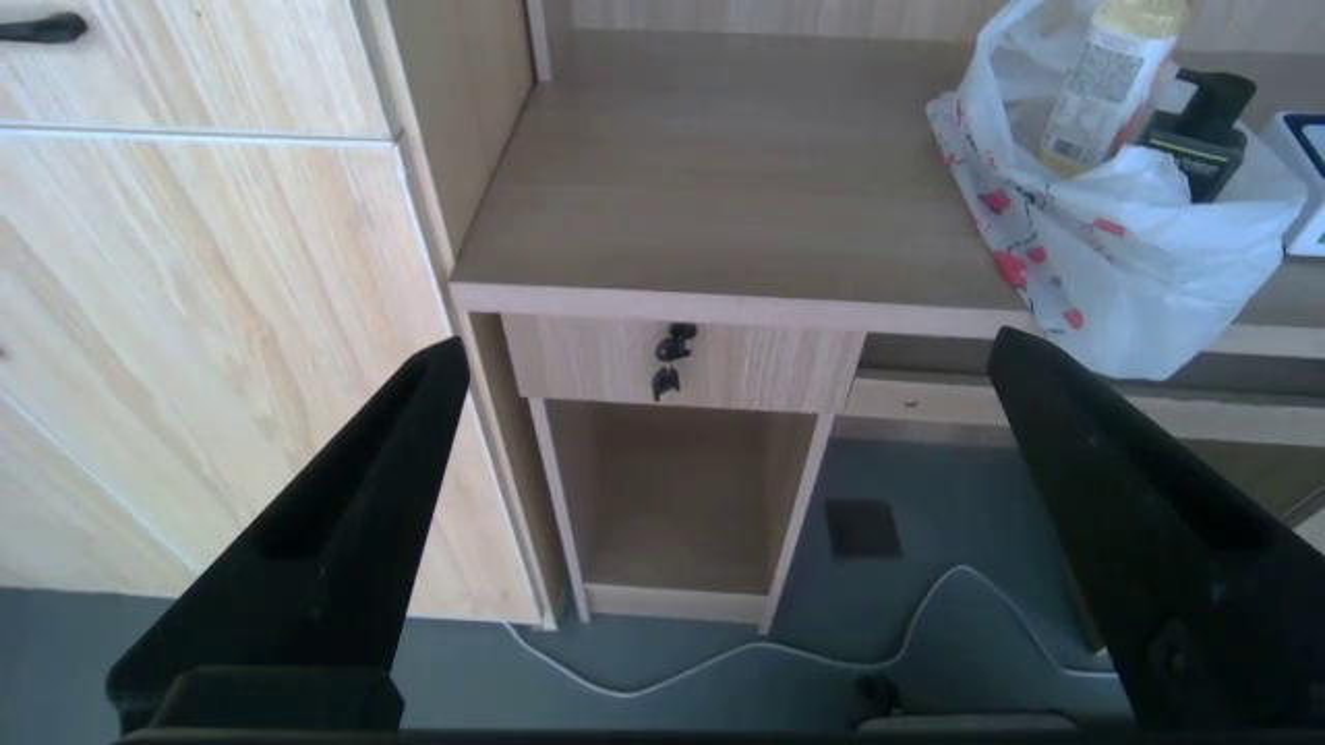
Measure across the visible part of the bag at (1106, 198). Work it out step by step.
Real size ≈ 25.7 cm
Opposite edges: (964, 79), (1239, 309)
Apparent size = √((1239 - 964)² + (309 - 79)²) = 359 px
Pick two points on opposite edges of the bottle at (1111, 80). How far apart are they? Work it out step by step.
Real size ≈ 6.0 cm
Opposite edges: (1076, 62), (1144, 98)
Apparent size = √((1144 - 1076)² + (98 - 62)²) = 77 px
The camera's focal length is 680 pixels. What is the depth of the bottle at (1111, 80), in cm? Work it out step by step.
Distance from the camera = focal length · real size / apparent size = 680 · 6.0 / 77 = 53.0 cm
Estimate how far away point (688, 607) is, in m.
0.984
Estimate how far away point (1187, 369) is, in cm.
56.0
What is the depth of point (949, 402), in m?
0.580
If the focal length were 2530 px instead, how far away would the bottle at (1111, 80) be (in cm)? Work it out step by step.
Distance from the camera = focal length · real size / apparent size = 2530 · 6.0 / 77 = 197.1 cm
